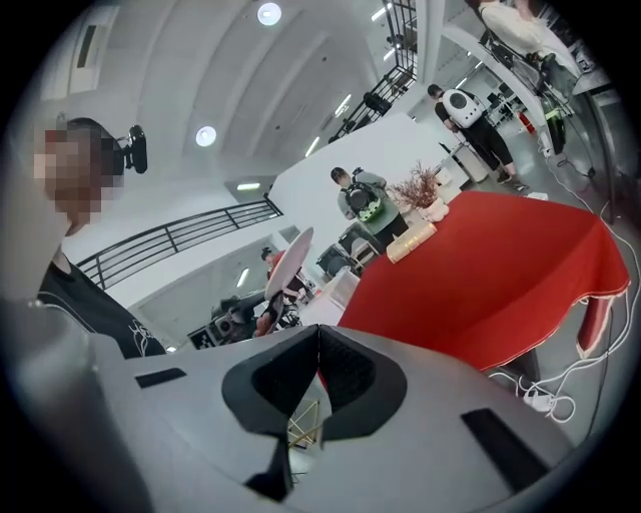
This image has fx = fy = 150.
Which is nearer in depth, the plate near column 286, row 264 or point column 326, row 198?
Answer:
plate near column 286, row 264
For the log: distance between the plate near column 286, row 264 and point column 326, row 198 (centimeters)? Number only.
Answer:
350
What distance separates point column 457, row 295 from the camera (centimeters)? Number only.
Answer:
22
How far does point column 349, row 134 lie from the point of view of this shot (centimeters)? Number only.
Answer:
278
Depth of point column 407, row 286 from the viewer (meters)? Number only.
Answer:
0.39
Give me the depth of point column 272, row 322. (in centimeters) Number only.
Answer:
25
